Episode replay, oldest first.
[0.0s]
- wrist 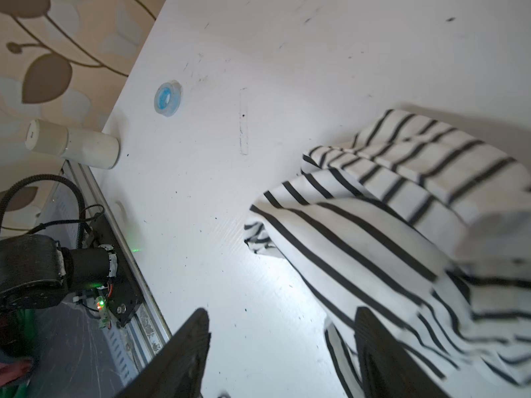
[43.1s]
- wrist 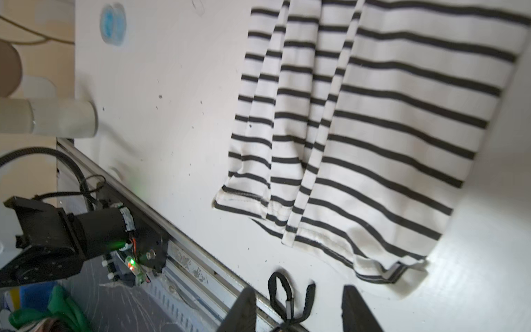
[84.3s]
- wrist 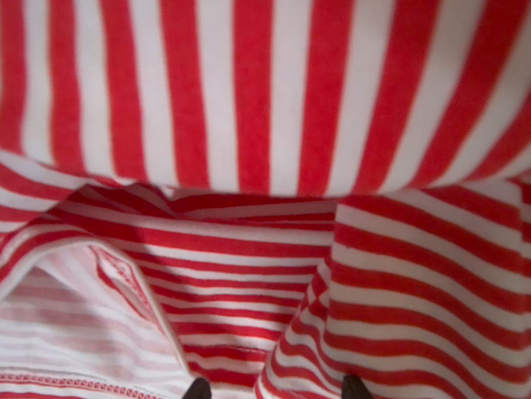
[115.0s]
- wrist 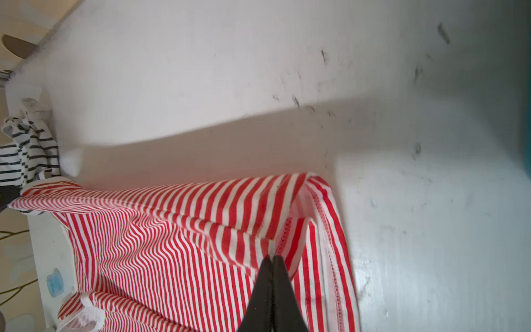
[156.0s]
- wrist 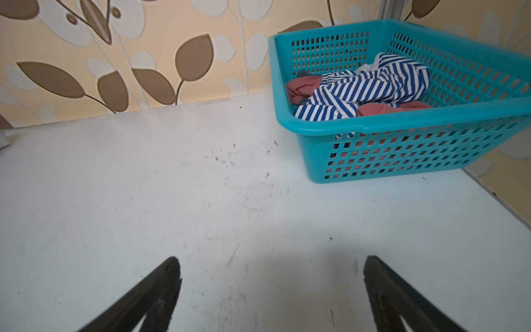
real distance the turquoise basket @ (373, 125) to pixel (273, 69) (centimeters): 15.6
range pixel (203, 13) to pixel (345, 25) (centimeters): 29.2
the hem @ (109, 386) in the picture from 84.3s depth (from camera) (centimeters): 13.8
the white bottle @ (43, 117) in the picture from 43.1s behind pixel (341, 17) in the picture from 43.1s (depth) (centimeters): 23.9
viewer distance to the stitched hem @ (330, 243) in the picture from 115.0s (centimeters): 15.2
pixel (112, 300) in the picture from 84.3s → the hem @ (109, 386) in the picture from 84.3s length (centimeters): 4.7
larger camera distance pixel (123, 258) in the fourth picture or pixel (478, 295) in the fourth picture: pixel (123, 258) in the fourth picture
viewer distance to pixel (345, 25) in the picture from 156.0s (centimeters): 38.0
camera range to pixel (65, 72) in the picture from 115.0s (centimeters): 32.9
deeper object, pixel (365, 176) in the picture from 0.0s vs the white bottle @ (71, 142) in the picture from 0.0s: white bottle @ (71, 142) in the picture from 0.0s
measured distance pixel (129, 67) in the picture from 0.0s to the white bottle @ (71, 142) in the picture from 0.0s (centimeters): 23.2
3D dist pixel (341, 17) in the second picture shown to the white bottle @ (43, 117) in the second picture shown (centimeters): 47.0
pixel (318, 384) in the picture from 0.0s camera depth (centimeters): 22.6
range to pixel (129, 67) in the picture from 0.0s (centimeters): 52.8
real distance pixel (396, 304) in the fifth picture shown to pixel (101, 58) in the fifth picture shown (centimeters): 60.7
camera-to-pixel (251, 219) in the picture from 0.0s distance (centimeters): 18.9
